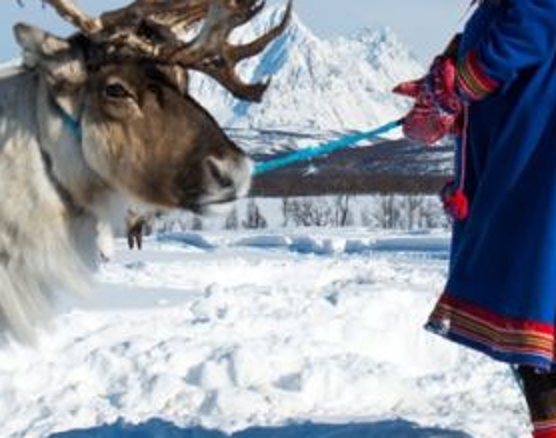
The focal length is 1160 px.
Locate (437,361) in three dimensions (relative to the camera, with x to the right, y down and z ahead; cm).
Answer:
(105, 94, 803)

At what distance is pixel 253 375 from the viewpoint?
6.77 meters

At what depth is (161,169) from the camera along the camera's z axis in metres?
4.00

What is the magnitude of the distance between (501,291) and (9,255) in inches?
65.7

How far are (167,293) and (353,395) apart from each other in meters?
4.11

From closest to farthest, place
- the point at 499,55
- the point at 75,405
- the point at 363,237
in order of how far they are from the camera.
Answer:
the point at 499,55 → the point at 75,405 → the point at 363,237

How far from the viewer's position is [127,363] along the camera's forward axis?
22.9 feet

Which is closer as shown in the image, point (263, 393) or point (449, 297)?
point (449, 297)

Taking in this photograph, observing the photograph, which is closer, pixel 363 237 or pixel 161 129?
pixel 161 129

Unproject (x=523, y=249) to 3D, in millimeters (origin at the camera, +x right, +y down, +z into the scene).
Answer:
(765, 90, 3782)

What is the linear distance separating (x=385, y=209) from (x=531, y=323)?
180ft

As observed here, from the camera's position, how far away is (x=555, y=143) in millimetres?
3760

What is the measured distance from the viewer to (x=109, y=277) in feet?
38.2

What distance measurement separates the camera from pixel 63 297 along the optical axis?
4341mm

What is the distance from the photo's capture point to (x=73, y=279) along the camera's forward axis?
13.9 ft

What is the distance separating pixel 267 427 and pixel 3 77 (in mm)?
2155

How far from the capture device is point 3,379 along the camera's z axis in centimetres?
667

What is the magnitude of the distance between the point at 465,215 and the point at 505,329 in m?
0.44

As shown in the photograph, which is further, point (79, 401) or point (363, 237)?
point (363, 237)

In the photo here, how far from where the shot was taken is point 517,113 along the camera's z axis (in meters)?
3.81

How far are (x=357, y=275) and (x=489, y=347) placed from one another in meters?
9.03

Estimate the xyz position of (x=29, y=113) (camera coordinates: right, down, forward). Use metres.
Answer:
(-0.90, -0.38, 4.15)

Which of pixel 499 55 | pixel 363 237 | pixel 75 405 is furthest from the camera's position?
pixel 363 237
